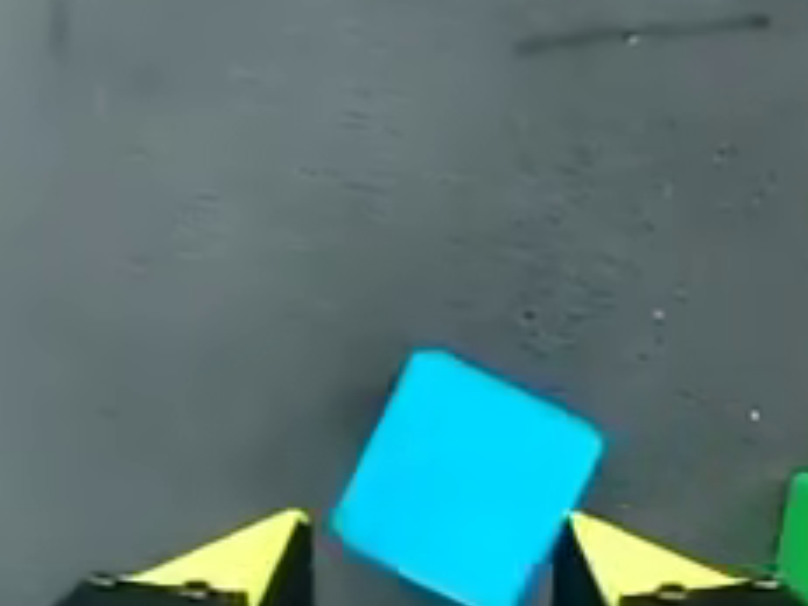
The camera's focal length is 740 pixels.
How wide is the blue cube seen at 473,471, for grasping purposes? 3.0 centimetres
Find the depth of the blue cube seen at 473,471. 10.1 centimetres
